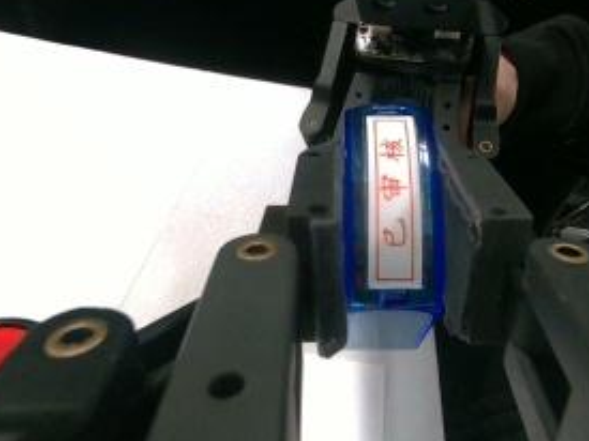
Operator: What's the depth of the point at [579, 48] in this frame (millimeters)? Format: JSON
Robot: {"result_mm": 270}
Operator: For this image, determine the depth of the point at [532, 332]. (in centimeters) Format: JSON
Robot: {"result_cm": 7.5}
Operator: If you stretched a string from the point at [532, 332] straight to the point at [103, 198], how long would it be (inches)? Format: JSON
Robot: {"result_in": 13.9}
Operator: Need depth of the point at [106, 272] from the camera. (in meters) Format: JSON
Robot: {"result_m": 0.319}
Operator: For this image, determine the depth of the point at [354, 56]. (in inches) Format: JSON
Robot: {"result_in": 8.0}
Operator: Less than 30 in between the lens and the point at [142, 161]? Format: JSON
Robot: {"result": true}
